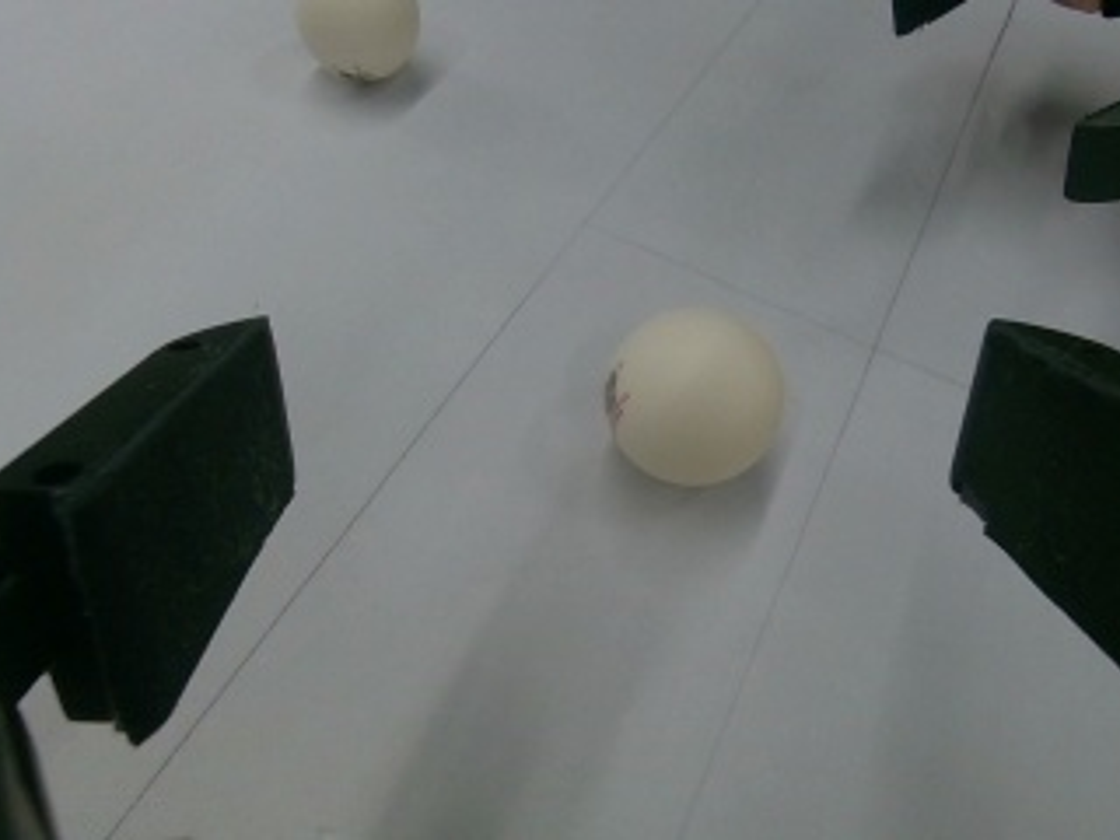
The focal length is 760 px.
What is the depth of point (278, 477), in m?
0.095
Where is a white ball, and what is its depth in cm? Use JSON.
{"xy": [694, 386], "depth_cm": 15.7}
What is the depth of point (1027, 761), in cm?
15.3
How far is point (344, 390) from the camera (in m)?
0.191
